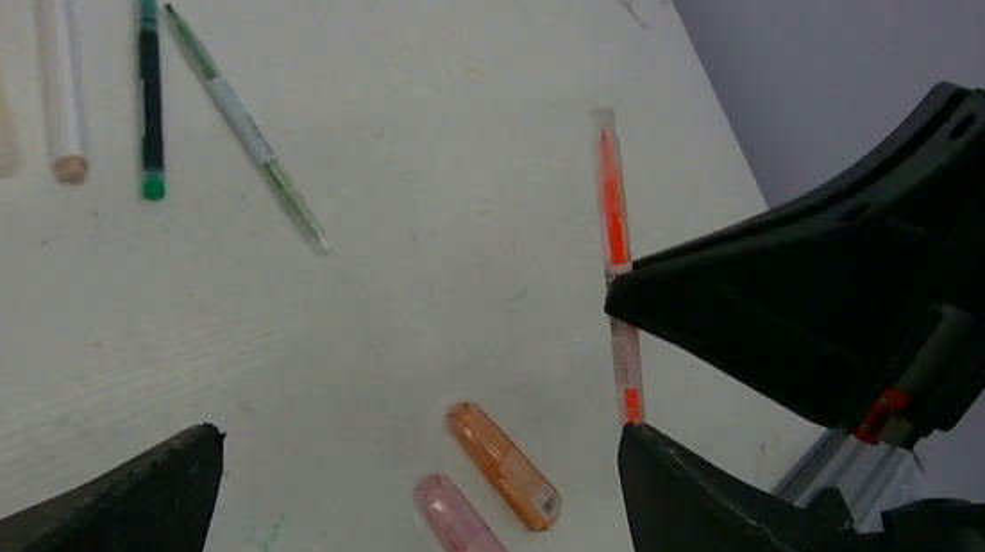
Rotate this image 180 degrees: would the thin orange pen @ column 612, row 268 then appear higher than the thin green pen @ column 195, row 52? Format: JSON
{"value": "yes"}
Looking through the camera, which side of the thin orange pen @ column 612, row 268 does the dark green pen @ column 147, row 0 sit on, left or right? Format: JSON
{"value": "left"}
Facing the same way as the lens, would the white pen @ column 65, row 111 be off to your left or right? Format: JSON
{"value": "left"}
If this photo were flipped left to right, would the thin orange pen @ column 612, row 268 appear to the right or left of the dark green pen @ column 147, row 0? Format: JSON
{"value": "left"}
